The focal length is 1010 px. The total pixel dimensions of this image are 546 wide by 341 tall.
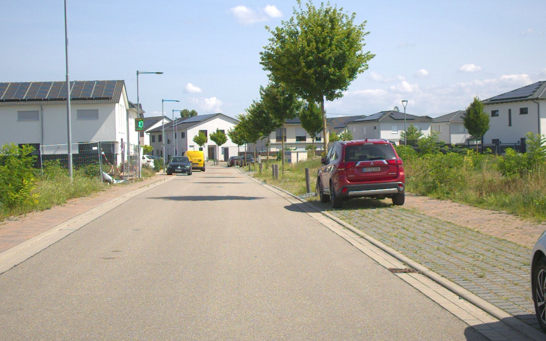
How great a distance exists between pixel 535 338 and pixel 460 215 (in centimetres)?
1298

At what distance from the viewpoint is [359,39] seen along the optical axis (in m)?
30.9

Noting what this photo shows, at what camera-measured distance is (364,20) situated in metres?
31.1

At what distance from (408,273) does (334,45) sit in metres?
17.9

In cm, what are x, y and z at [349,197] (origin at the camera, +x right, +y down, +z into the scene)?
(186, 65, 2469)

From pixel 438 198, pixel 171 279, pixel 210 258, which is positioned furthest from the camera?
pixel 438 198

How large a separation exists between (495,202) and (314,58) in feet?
29.3

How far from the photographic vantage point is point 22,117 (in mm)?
77314

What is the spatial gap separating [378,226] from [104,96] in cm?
6091

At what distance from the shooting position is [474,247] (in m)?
15.0

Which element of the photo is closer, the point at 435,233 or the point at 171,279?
the point at 171,279

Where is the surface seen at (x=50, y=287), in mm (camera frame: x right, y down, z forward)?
(-2460, 1284, 11188)

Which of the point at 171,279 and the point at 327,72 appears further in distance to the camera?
the point at 327,72

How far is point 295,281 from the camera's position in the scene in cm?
1173

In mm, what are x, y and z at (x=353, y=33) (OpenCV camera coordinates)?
(2434, -4099, 30404)

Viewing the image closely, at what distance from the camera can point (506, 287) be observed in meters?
11.0

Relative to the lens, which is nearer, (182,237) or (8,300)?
(8,300)

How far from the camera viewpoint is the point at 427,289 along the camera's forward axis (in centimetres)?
1111

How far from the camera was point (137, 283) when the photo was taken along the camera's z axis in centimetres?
1154

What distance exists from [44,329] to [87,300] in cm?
166

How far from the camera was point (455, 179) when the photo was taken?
2876cm

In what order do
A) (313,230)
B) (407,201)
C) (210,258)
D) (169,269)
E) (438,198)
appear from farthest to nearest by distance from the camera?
1. (438,198)
2. (407,201)
3. (313,230)
4. (210,258)
5. (169,269)

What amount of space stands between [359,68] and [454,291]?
20012 millimetres
